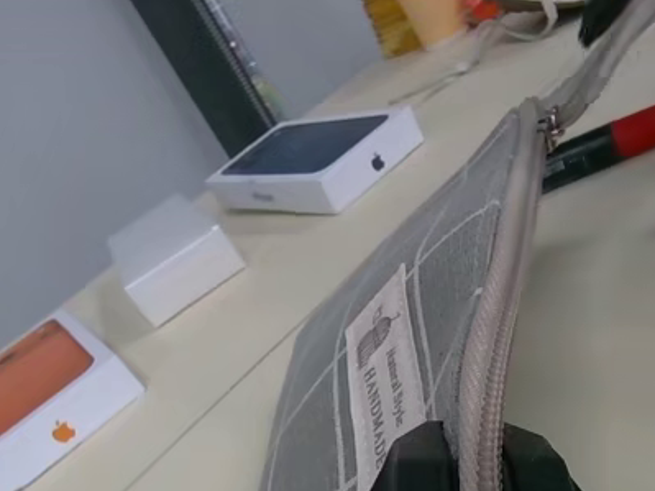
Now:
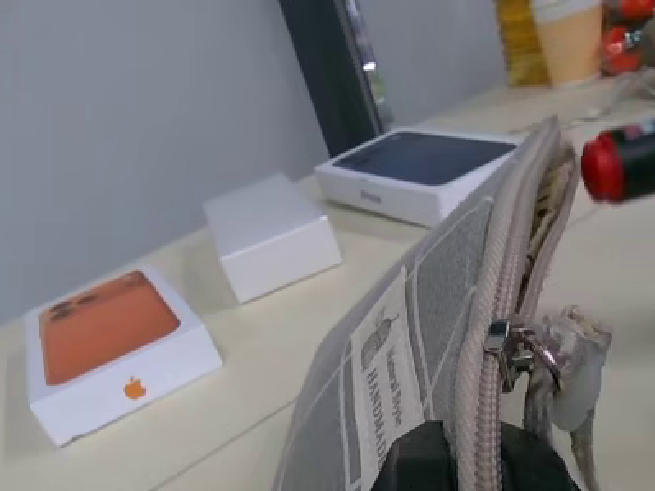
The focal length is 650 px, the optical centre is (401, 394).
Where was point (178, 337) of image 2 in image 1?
[93, 374]
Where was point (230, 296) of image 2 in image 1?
[145, 323]
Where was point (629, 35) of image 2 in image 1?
out of view
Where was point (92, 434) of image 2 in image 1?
[32, 485]
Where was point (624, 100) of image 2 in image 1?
[489, 49]
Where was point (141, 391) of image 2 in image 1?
[71, 433]
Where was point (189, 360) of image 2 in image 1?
[111, 394]
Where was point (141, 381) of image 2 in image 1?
[68, 423]
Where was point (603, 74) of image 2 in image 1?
[468, 27]
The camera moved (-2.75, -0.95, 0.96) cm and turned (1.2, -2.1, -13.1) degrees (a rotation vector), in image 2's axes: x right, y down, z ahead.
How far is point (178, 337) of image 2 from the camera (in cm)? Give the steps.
In image 1: (93, 374)
Lens distortion: small
With the camera's turn undone = (93, 374) rotated by (-1.2, 2.1, 13.1) degrees = (133, 322)
Disparity in x = 133 - 178 = -45 px
Pixels from centre = 133 - 401 = -268 px
Depth = (focal length * move right - pixels from centre * move ahead) / disparity = (650 * (-2.75) - (-268) * 0.96) / (-45) = (-1787.5 - (-257.28)) / (-45) = -1530.22 / (-45) = 34.0 cm
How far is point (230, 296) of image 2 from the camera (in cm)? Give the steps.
In image 1: (145, 323)
Lens distortion: small
With the camera's turn undone = (145, 323) rotated by (-1.2, 2.1, 13.1) degrees = (193, 285)
Disparity in x = 193 - 230 = -37 px
Pixels from centre = 193 - 401 = -208 px
Depth = (focal length * move right - pixels from centre * move ahead) / disparity = (650 * (-2.75) - (-208) * 0.96) / (-37) = (-1787.5 - (-199.68)) / (-37) = -1587.82 / (-37) = 42.9 cm
